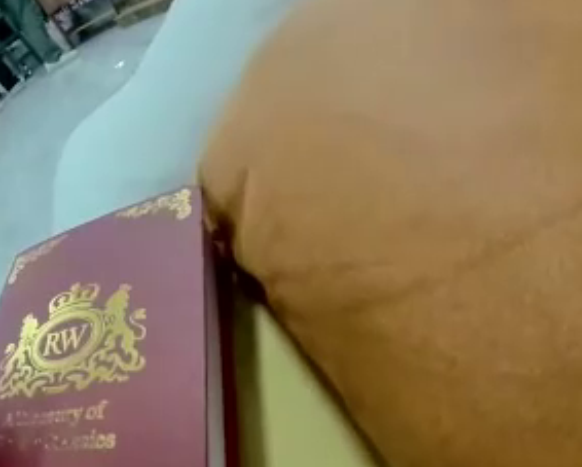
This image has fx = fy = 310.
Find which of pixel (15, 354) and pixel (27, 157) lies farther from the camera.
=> Pixel (27, 157).
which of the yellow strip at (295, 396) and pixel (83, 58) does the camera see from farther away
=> Pixel (83, 58).
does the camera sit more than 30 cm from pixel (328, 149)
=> No.
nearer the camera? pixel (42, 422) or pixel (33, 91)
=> Pixel (42, 422).
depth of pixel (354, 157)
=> Roughly 11.2 cm.
